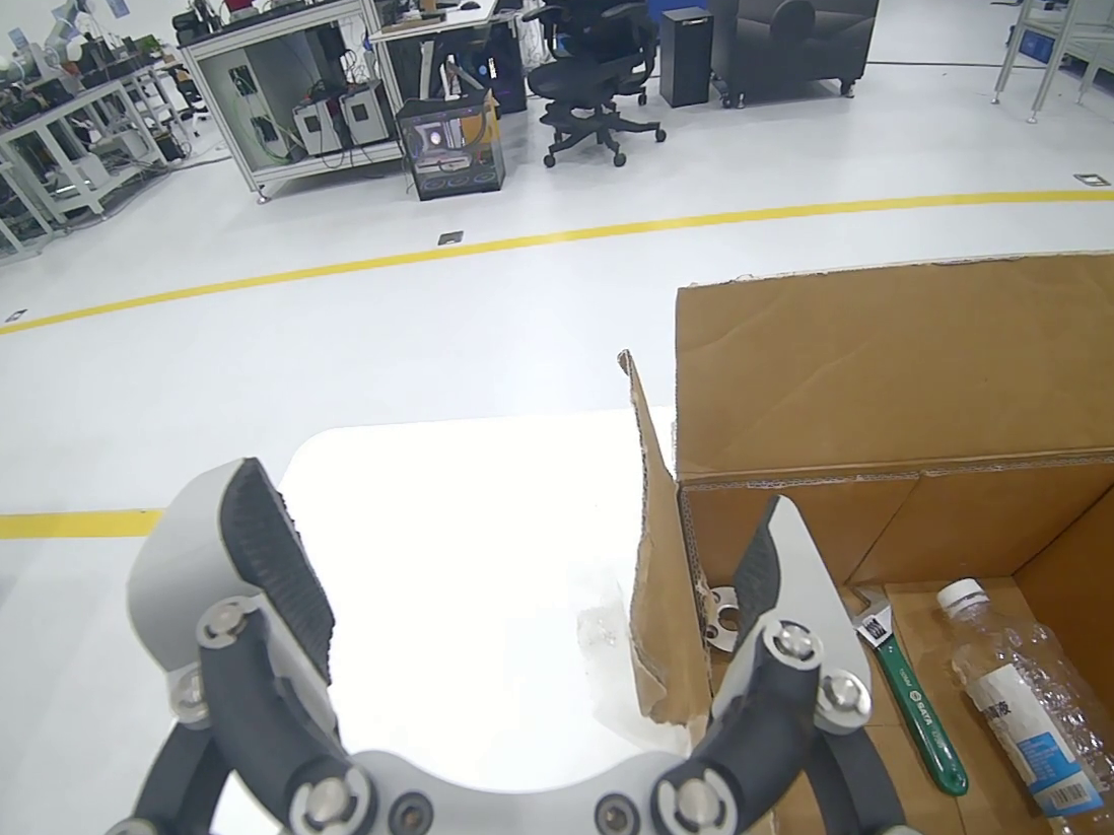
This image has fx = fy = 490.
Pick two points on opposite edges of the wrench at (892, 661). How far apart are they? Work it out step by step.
True size ≈ 15.8 cm
Edges: (860, 588), (953, 795)
Apparent size = √((953 - 860)² + (795 - 588)²) = 227 px
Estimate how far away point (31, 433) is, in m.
1.83
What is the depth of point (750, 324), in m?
0.27
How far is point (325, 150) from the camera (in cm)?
274.8
